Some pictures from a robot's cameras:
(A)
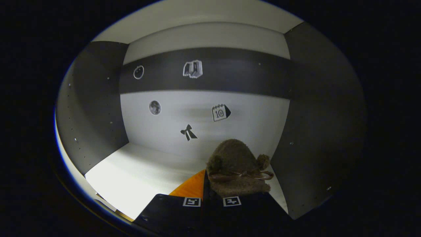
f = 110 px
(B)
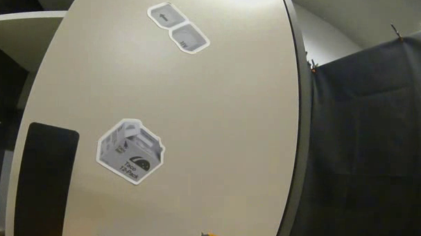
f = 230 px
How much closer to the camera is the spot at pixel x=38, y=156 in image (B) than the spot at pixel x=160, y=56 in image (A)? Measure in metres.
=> 0.073 m
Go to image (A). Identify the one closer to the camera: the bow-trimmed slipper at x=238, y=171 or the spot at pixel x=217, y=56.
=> The bow-trimmed slipper at x=238, y=171
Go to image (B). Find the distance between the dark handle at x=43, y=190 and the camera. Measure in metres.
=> 0.117 m
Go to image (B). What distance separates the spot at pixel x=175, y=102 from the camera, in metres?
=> 0.178 m
